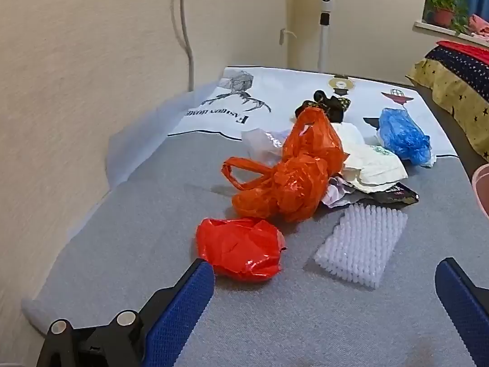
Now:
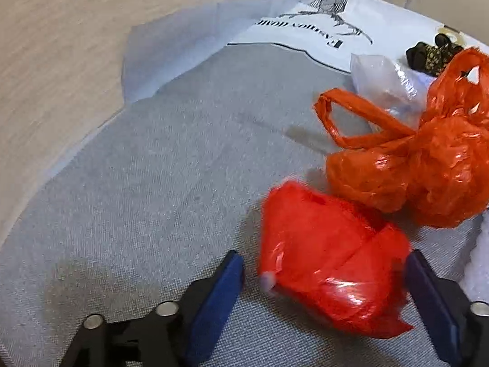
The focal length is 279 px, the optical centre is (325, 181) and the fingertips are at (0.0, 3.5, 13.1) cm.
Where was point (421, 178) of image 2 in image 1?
[274, 195]
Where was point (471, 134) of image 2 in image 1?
[299, 164]
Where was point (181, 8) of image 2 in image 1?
[135, 118]
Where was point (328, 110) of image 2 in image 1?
[230, 170]
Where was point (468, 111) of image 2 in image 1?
[310, 149]
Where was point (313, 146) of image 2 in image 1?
[227, 194]
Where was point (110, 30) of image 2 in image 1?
[95, 141]
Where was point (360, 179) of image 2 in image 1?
[248, 205]
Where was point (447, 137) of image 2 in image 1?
[283, 169]
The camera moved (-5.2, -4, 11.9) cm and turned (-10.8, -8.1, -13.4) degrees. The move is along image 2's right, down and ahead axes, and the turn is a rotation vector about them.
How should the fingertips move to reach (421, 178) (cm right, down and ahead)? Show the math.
Same point in image 1: (274, 195)
Lens distortion: small
Without the rotation = (274, 195) rotated by (10.8, 8.1, 13.4) degrees = (318, 135)
Shift in x = 318 − 421 = -103 px
Pixels from centre = 318 − 325 = -7 px
Depth = (focal length × move right − pixels from centre × move ahead) / shift = (279 × (-5.2) − (-7) × 11.9) / (-103) = (-1450.8 − (-83.3)) / (-103) = -1367.5 / (-103) = 13.3 cm
Right of the camera ≈ 4.8 cm
Down from the camera ≈ -0.2 cm
From the fingertips = (right, down, depth) − fingertips = (4.8, -0.2, 13.3) − (0.0, 3.5, 13.1) = (4.8, -3.7, 0.2) cm
Between the fingers? no
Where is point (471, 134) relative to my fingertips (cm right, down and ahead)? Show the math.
Same point in image 1: (299, 164)
Lens distortion: too large to triangulate
Estimated depth ≈ 12.6 cm
Right of the camera ≈ 7.4 cm
Down from the camera ≈ -2.4 cm
From the fingertips = (right, down, depth) − fingertips = (7.4, -2.4, 12.6) − (0.0, 3.5, 13.1) = (7.4, -5.9, -0.5) cm
Between the fingers? no
